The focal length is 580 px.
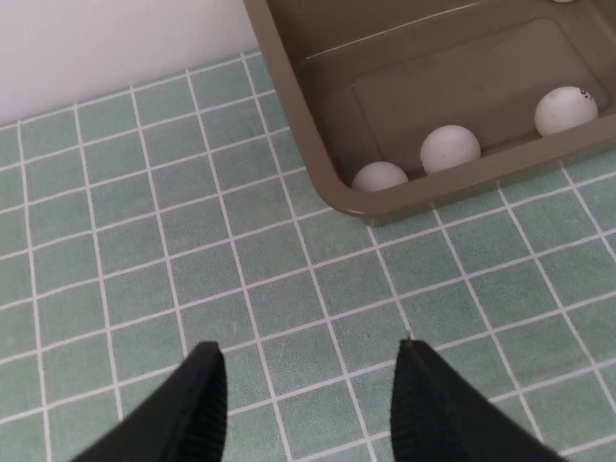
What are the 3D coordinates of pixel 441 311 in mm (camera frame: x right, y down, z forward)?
(87, 52, 378)

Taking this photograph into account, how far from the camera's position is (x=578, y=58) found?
17.95 inches

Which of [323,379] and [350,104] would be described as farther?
[350,104]

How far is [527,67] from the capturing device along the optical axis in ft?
1.494

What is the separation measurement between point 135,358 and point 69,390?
0.150 feet

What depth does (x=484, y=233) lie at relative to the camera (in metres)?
0.399

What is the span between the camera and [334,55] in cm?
47.1

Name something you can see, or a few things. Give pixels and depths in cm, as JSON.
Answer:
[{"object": "box", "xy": [461, 187], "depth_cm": 31.5}]

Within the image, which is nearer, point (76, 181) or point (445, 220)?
point (445, 220)

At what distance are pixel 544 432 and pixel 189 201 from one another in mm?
281

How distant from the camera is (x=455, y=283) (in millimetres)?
385

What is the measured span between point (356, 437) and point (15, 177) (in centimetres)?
32.5

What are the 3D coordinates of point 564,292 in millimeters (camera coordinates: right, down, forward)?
(165, 39, 377)

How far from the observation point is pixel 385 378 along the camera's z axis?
36.2cm

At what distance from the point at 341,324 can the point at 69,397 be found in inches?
7.17

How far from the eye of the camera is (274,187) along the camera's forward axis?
16.96 inches

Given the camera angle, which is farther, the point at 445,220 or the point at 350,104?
the point at 350,104

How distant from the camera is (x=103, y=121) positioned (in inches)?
18.55
